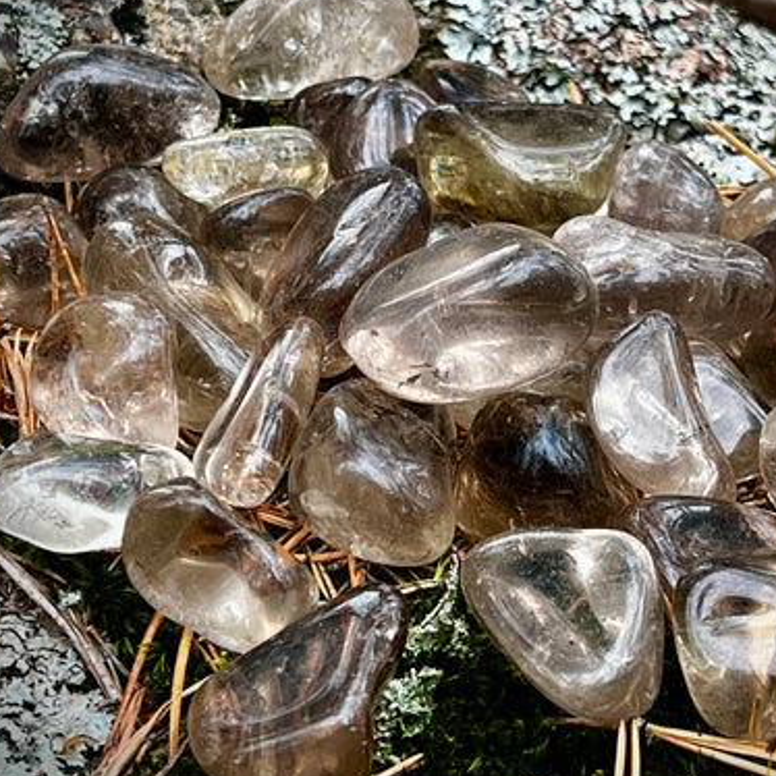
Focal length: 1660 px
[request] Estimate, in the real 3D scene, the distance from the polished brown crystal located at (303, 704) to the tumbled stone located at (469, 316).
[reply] ~46 mm
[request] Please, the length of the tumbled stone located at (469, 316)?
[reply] ~27 mm
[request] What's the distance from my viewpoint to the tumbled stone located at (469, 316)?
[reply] ~177 mm
